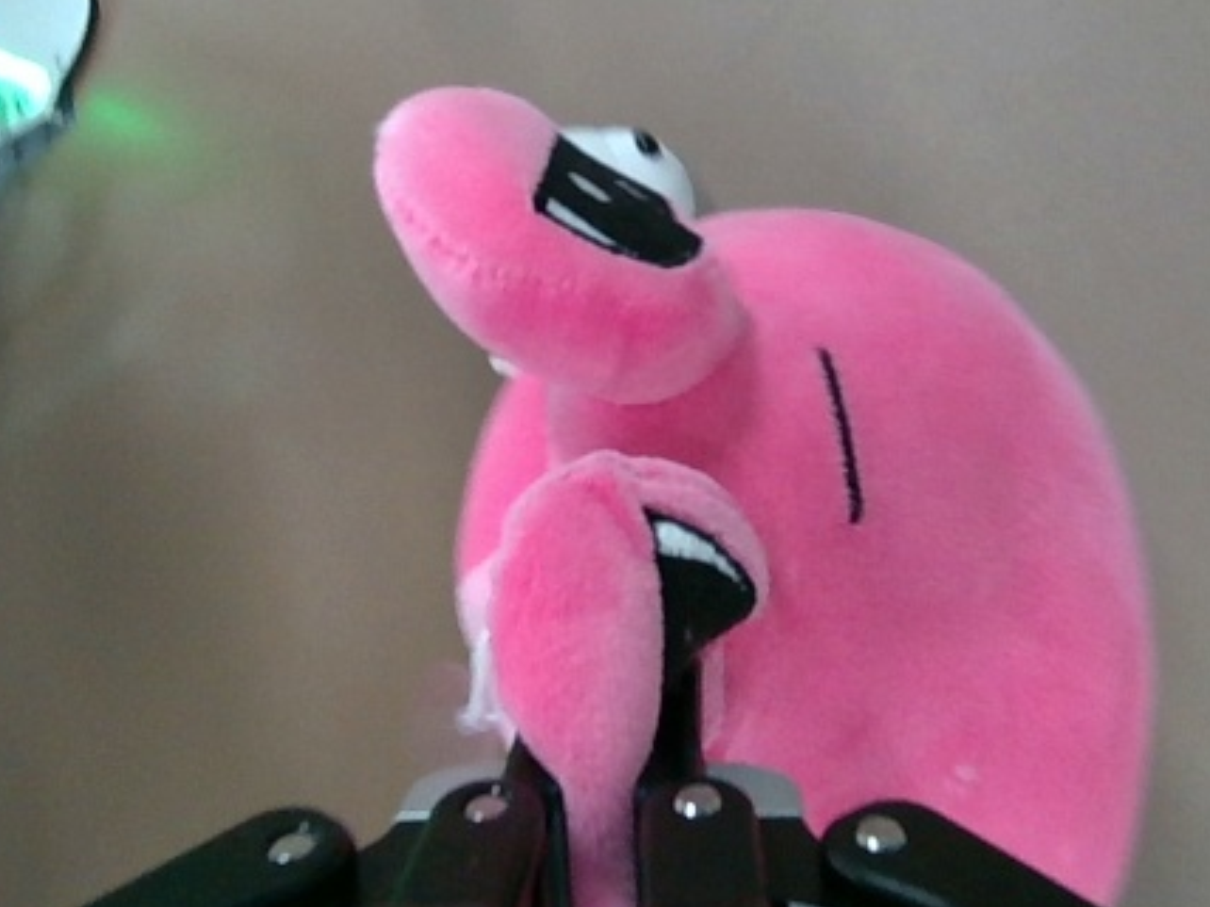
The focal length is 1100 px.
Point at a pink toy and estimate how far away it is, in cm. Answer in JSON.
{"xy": [793, 405], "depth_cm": 15.6}
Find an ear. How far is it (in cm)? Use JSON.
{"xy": [566, 269], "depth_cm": 12.8}
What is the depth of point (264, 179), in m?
0.799
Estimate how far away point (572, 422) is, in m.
0.147
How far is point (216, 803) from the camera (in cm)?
66.9
